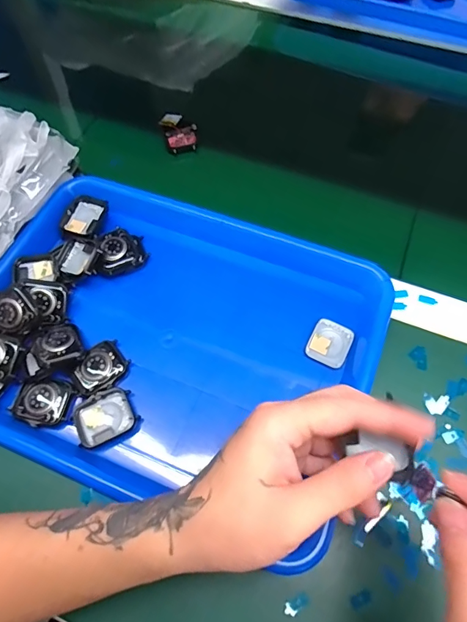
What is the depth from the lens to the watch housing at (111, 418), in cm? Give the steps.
Edges: (75, 428), (133, 406)
True span across the view ≈ 4.8 cm
Span in the image = √((133 - 75)² + (428 - 406)²) = 62 px
Focal length ≈ 420 px
Depth = focal length × true span / span in the image = 420 × 4.8 / 62 = 32.5 cm
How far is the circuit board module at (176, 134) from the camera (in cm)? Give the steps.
Edges: (176, 113), (176, 155)
True span across the view ≈ 4.7 cm
Span in the image = 155 - 113 = 42 px
Depth = focal length × true span / span in the image = 420 × 4.7 / 42 = 47.0 cm
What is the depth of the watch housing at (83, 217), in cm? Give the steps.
Edges: (62, 217), (104, 217)
True span across the view ≈ 4.1 cm
Span in the image = 104 - 62 = 42 px
Depth = focal length × true span / span in the image = 420 × 4.1 / 42 = 41.0 cm
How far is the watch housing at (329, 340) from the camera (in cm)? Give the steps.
Edges: (338, 323), (319, 363)
True span across the view ≈ 3.7 cm
Span in the image = √((338 - 319)² + (363 - 323)²) = 44 px
Depth = focal length × true span / span in the image = 420 × 3.7 / 44 = 35.3 cm
